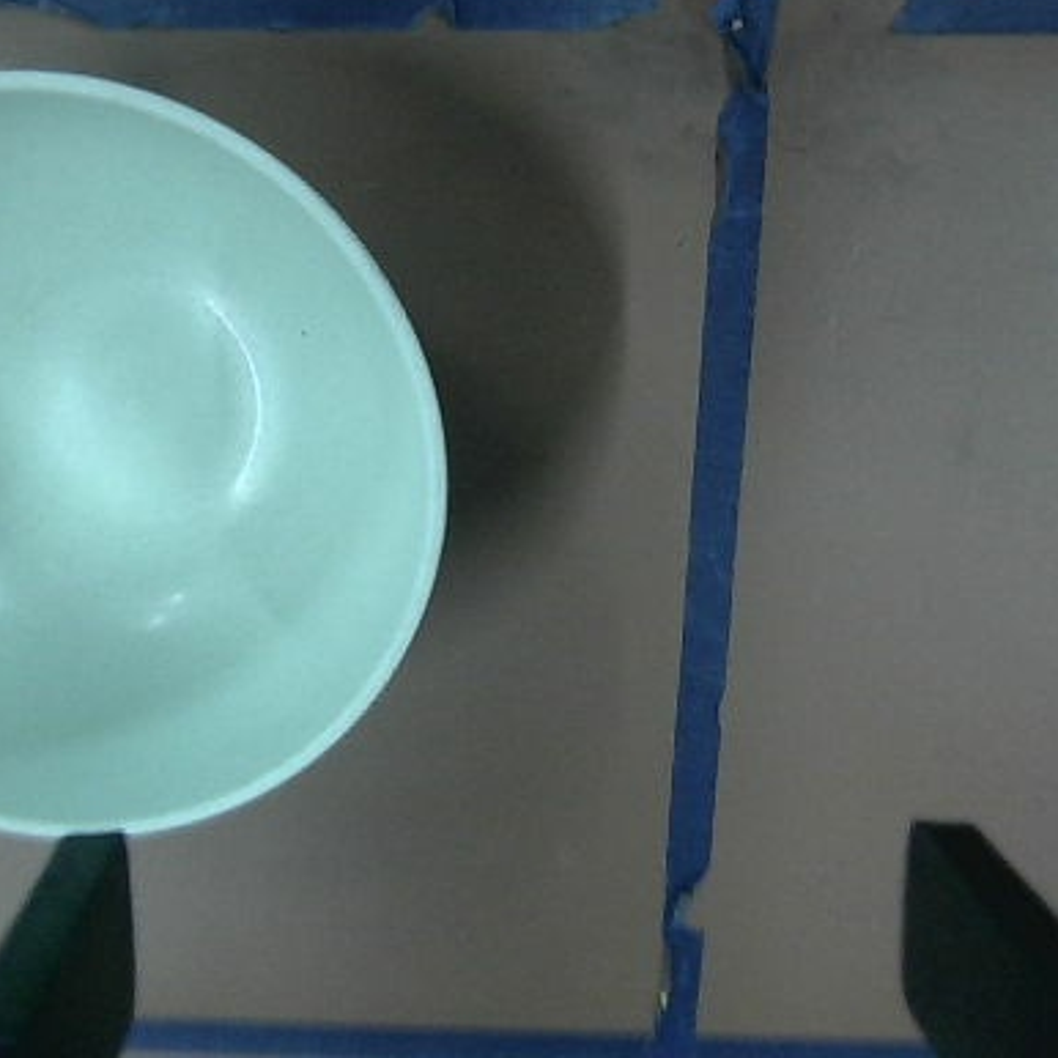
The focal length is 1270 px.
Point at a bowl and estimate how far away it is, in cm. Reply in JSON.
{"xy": [56, 470], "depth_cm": 26.4}
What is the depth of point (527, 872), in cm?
29.0
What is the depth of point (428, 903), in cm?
29.3
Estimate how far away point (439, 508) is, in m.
0.210
